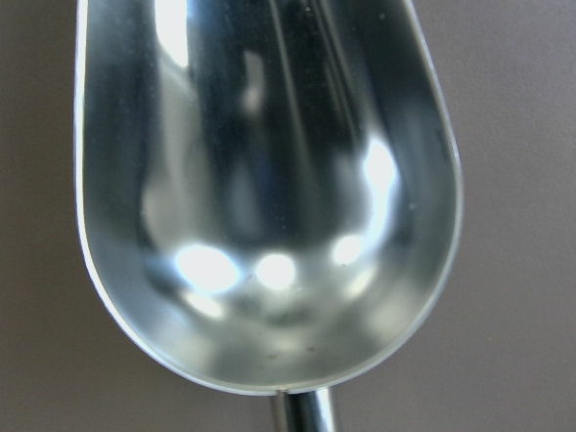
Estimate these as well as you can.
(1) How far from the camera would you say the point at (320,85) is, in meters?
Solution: Roughly 0.138 m.
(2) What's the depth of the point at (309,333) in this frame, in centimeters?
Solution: It's about 13.3 cm away.
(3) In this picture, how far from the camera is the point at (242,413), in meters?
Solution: Maybe 0.169 m.
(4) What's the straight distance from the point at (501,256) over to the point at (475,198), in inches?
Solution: Just about 0.9 in.
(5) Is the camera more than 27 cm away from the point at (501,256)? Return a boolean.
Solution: false
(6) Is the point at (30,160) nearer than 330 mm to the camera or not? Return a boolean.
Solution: true
